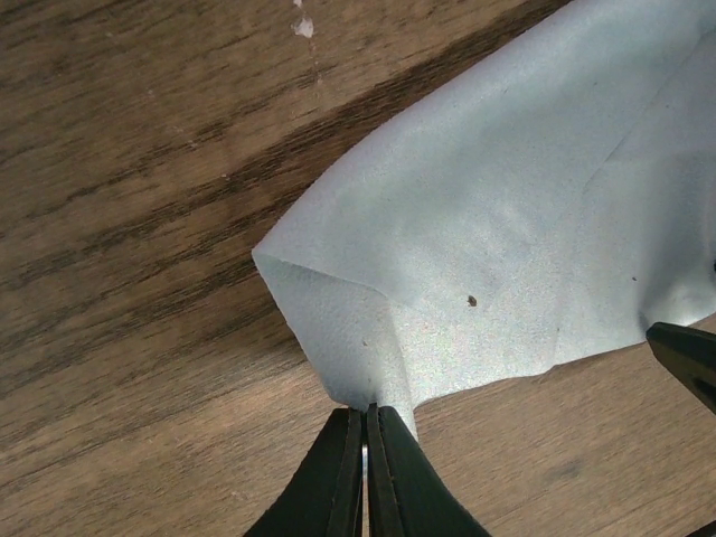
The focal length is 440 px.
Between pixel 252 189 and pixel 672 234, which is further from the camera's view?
pixel 672 234

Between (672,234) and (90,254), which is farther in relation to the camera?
(672,234)

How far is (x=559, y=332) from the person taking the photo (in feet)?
0.416

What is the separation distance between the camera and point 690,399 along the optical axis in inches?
6.30

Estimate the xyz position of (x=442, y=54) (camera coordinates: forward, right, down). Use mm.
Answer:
(89, 16, -45)

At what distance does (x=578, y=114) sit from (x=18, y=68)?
11.1cm

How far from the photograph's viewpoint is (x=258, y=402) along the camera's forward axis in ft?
0.368

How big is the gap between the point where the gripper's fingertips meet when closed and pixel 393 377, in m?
0.017

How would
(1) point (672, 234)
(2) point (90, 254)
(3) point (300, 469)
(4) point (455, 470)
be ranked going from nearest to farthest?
(3) point (300, 469)
(2) point (90, 254)
(1) point (672, 234)
(4) point (455, 470)

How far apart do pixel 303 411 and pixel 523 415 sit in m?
0.071

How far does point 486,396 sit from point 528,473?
1.75 inches

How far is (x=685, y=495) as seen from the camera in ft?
0.612

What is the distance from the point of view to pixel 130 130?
3.18 inches

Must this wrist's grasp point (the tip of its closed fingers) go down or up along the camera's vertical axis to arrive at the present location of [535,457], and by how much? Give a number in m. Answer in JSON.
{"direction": "down", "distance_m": 0.029}

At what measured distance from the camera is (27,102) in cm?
7.5

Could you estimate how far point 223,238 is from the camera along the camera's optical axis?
0.306 feet

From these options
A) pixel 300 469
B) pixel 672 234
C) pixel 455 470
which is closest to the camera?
pixel 300 469

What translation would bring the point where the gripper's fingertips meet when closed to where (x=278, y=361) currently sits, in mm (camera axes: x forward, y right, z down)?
(14, -22, -12)

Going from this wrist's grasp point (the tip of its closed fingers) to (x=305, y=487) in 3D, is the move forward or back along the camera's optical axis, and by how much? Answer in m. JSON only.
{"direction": "back", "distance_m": 0.035}

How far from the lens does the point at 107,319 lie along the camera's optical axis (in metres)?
0.094

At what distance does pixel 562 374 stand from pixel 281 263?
9.7 centimetres

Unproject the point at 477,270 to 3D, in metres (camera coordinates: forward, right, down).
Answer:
(0.110, 0.029, -0.001)

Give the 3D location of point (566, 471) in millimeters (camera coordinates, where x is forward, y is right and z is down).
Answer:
(158, 74, 72)

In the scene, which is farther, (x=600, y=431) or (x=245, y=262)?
(x=600, y=431)

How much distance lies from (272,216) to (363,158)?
0.023 meters

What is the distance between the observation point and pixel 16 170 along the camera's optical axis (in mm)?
79

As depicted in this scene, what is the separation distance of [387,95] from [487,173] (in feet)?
0.095
